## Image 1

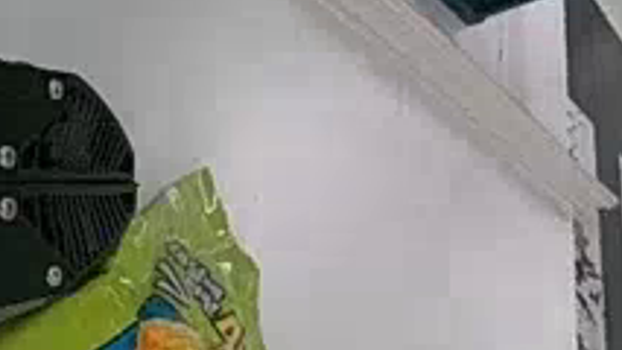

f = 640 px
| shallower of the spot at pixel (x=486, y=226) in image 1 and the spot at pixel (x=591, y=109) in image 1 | the spot at pixel (x=486, y=226) in image 1 |
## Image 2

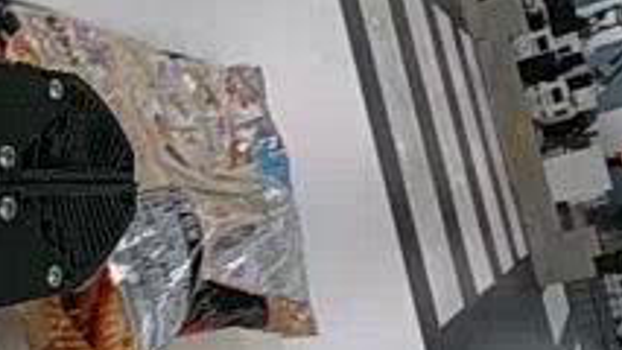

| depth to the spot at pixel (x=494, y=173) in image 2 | 5699 mm |
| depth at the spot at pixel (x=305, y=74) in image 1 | 344 mm |
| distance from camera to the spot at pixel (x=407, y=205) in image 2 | 3175 mm |
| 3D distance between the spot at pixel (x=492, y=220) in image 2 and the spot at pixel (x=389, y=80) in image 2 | 2080 mm |
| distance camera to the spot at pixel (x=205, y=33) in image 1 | 300 mm |
